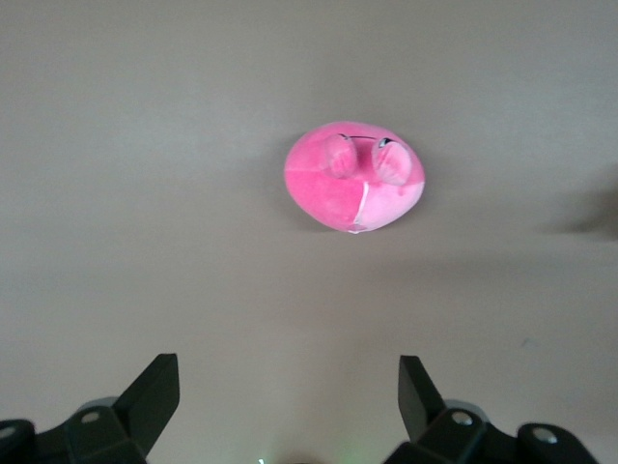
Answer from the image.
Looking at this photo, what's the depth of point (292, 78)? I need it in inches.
The depth is 22.3in.
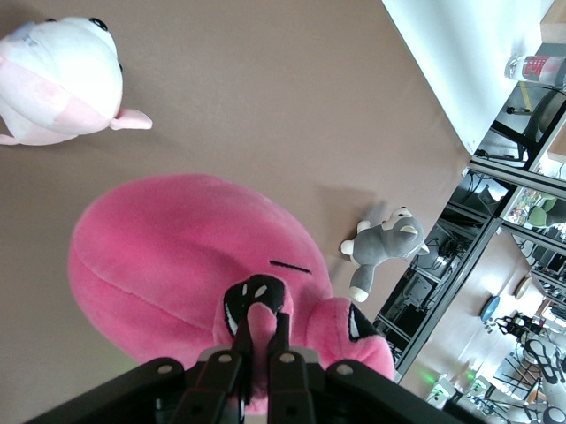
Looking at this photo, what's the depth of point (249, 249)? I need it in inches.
The depth is 7.9in.
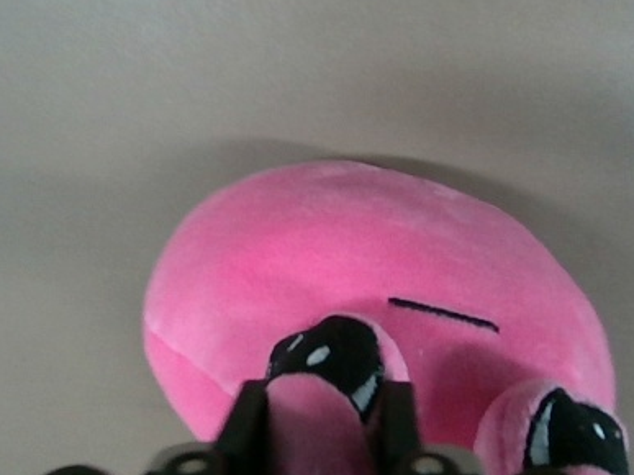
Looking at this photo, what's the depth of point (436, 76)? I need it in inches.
The depth is 11.3in.
